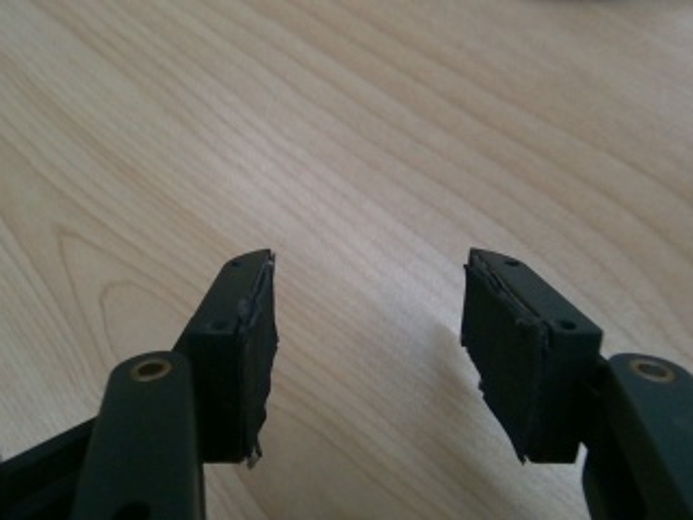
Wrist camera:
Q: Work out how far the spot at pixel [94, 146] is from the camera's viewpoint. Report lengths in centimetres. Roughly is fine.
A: 17cm from the camera.
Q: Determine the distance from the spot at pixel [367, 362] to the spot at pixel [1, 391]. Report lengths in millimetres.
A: Best guess: 111mm.
